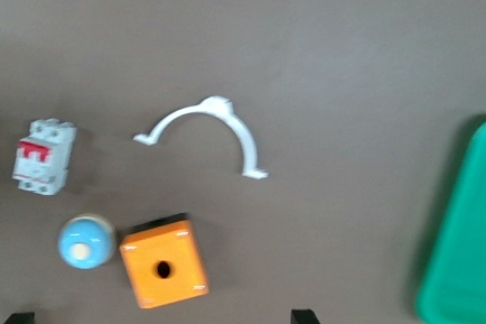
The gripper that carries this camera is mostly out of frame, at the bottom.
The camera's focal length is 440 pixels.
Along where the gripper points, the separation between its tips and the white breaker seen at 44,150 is 290 mm.
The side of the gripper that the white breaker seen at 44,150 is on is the left.
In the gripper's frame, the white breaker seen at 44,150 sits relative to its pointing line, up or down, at 37 mm up.
